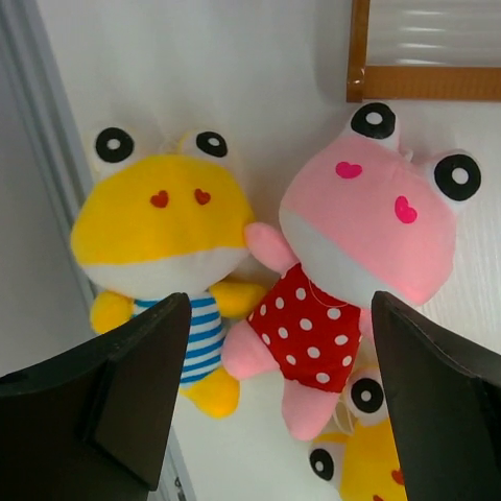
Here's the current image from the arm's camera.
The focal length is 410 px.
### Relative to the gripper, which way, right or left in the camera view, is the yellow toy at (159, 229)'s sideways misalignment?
Left.

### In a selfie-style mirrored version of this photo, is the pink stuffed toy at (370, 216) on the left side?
Yes.

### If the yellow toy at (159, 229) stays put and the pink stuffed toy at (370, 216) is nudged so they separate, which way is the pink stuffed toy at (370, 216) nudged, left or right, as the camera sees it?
Right.

